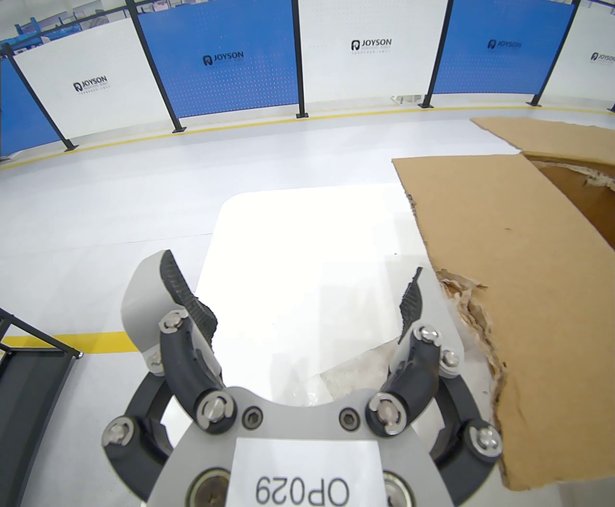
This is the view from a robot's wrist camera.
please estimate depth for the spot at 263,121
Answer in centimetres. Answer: 256.1 cm.
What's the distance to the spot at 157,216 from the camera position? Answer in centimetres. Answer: 160.0 cm.
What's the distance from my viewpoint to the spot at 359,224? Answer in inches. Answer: 15.4 in.
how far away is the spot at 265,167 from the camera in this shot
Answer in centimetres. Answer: 191.8 cm.
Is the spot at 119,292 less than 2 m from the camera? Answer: Yes.
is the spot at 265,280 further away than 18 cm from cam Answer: Yes.
